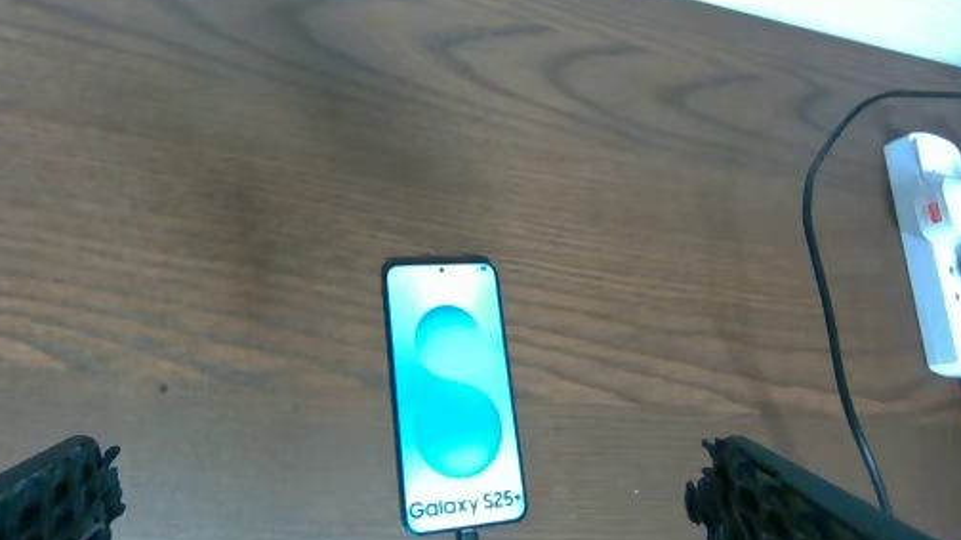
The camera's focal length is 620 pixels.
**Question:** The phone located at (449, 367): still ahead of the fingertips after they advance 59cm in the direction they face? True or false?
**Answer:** False

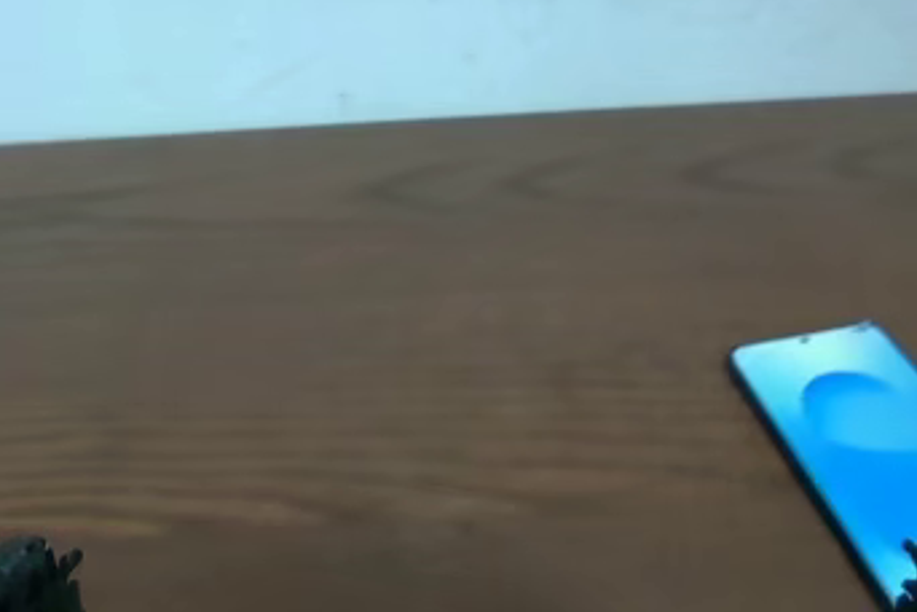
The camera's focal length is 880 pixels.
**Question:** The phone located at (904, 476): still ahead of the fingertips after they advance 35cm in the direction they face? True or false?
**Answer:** False

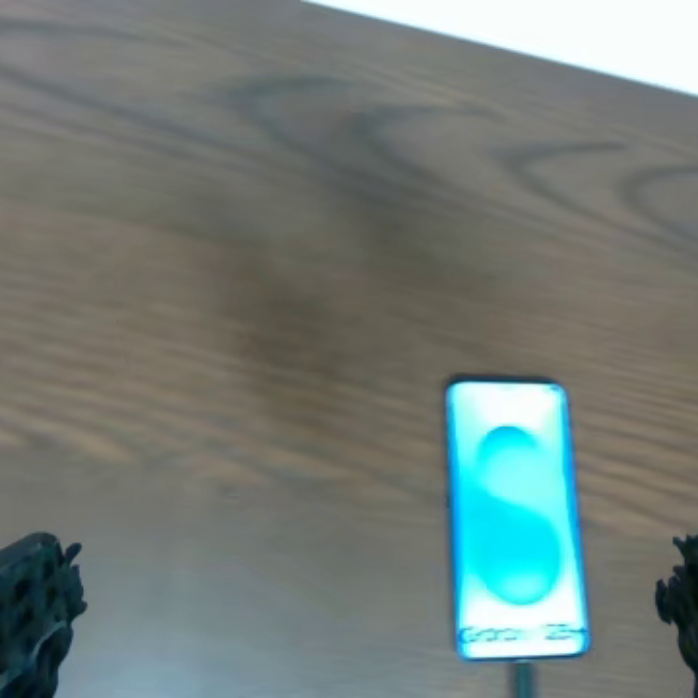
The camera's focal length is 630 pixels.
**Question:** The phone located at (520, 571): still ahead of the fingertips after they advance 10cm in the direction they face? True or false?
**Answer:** True

